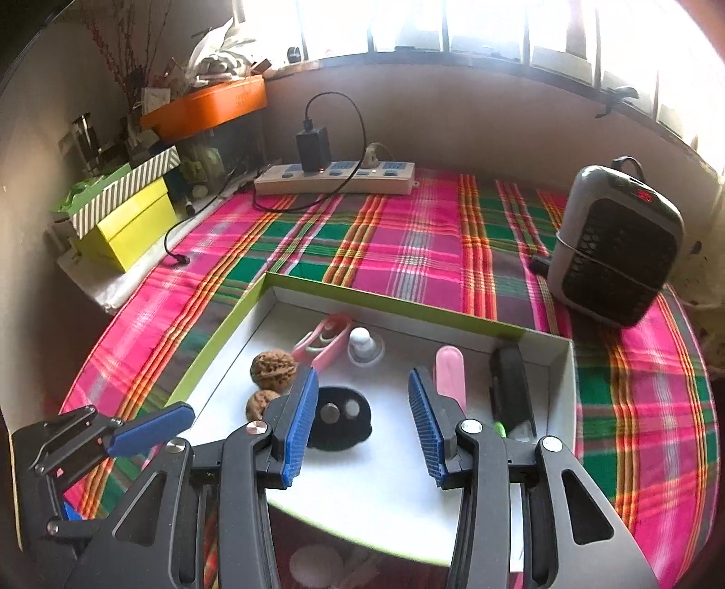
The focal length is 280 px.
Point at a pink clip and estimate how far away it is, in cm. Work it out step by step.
Location: (331, 336)
Edges: (314, 329), (338, 355)
Apparent size = sqrt((338 - 314)**2 + (355 - 329)**2) = 35 px
Actual size ~ 2.5 cm
Depth = focal length * actual size / apparent size = 280 * 2.5 / 35 = 20.0 cm
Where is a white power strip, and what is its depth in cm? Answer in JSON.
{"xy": [391, 176], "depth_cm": 35.8}
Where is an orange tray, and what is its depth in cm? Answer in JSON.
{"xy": [205, 109], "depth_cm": 33.1}
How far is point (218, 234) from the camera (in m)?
0.346
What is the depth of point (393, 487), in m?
0.135
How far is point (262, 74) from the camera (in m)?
0.393
